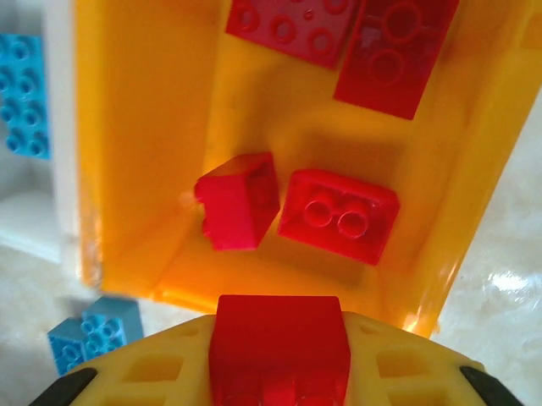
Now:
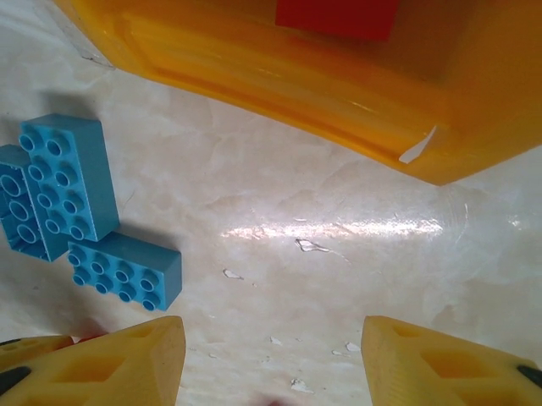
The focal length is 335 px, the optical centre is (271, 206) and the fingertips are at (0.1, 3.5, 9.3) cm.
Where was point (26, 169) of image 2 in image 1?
[85, 344]
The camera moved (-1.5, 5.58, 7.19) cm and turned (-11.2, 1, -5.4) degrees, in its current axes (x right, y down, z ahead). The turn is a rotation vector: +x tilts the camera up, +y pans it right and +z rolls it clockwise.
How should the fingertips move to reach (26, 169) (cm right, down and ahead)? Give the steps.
Match in image 1: (85, 344)
Lens distortion: small
With the camera's turn undone = (85, 344) rotated by (11.2, -1, 5.4) degrees = (79, 256)
Parallax in y = 256 − 169 = 87 px
Pixels from centre = 256 − 206 = 50 px
Depth = (focal length × move down − pixels from centre × move ahead) / parallax = (335 × 5.58 − 50 × 7.19) / 87 = (1869.3 − 359.5) / 87 = 1509.8 / 87 = 17.4 cm
Right of the camera ≈ -12.9 cm
Down from the camera ≈ -2.0 cm
From the fingertips = (right, down, depth) − fingertips = (-12.9, -2.0, 17.4) − (0.1, 3.5, 9.3) = (-13.0, -5.5, 8.1) cm
If I closed now, would that point be between the fingertips? no
